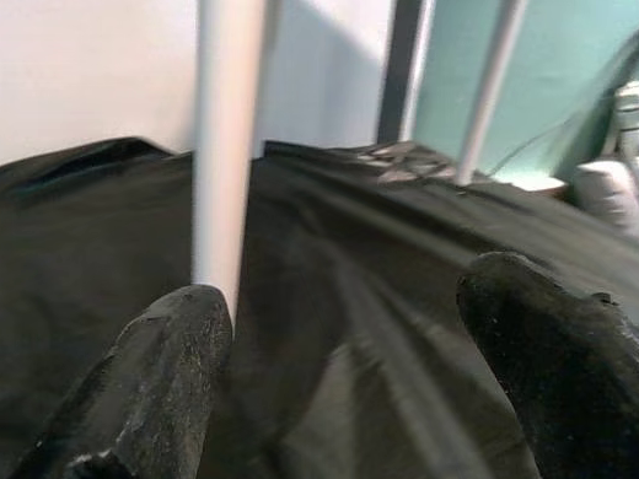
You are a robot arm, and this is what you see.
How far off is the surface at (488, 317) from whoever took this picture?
about 0.094 m
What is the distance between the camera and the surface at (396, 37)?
about 0.969 m
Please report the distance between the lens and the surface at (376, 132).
about 1.060 m
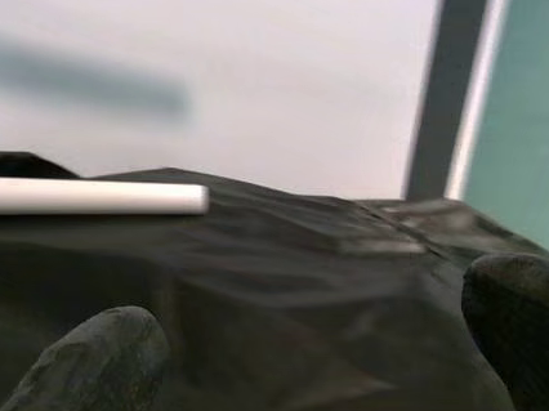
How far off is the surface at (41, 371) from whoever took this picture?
about 0.069 m
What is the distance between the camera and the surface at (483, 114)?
about 0.832 m
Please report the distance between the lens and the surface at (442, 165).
about 0.830 m
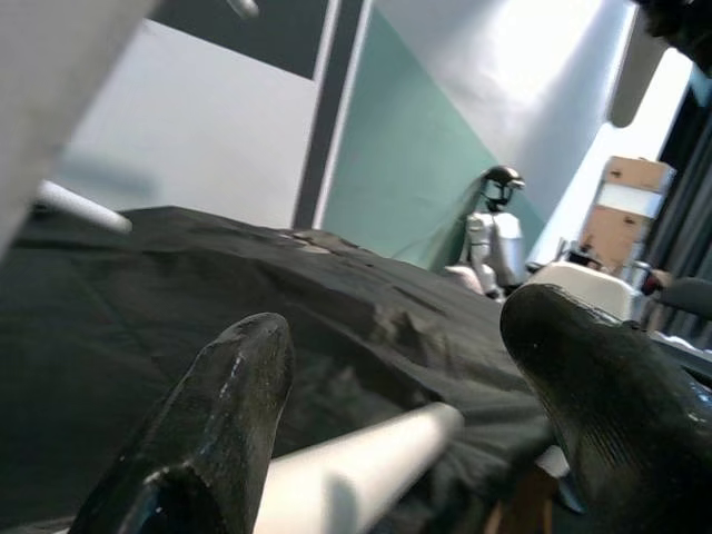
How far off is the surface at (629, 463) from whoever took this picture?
about 0.064 m
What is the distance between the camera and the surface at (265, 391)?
about 0.079 m
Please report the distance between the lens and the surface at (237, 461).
about 0.064 m
